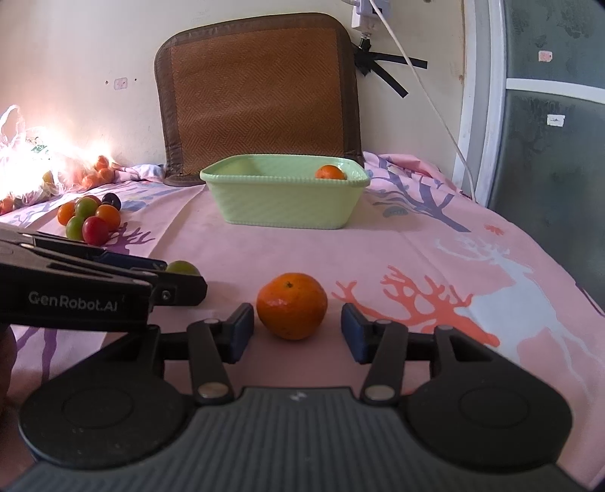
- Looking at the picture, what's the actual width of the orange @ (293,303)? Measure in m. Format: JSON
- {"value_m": 0.033}
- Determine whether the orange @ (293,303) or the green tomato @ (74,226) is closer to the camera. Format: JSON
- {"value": "orange"}
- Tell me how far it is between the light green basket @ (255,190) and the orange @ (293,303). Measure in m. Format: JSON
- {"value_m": 0.152}
